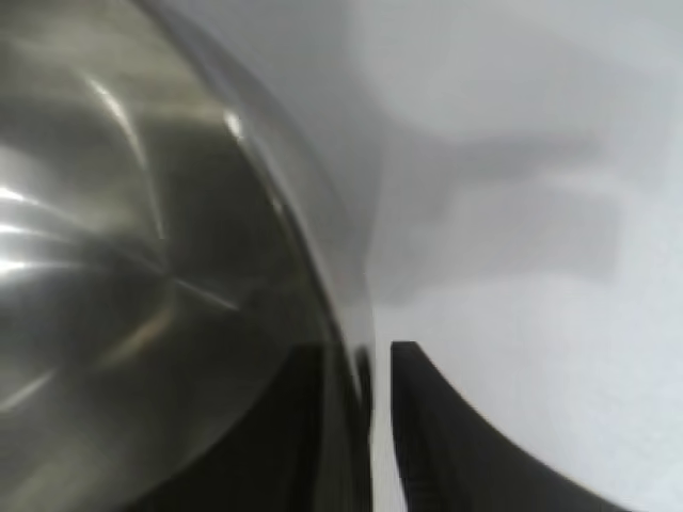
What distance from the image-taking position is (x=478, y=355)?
0.578ft

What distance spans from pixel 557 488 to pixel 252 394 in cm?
10.3

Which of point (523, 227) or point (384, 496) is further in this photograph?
point (384, 496)

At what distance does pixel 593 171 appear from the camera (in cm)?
15.7

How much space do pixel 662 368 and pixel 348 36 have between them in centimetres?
13.6

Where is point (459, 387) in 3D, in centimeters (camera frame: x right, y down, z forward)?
(3.7, 4.7, 18.0)

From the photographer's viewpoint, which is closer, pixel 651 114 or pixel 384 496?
pixel 651 114

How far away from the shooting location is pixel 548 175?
0.160 m

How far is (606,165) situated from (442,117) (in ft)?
0.158

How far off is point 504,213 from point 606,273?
34 mm

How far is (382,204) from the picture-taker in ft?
0.575

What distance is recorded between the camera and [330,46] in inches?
6.72

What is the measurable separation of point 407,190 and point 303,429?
0.100 m

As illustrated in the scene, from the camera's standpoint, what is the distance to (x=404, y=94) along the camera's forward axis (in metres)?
0.167

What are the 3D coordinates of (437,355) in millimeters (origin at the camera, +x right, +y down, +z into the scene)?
(30, 37, 180)

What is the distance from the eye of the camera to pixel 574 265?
0.163 metres

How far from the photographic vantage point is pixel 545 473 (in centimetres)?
7.2

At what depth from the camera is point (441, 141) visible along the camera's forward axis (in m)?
0.167

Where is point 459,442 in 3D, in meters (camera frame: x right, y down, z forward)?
(0.017, 0.029, 0.080)

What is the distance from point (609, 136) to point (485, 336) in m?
0.069
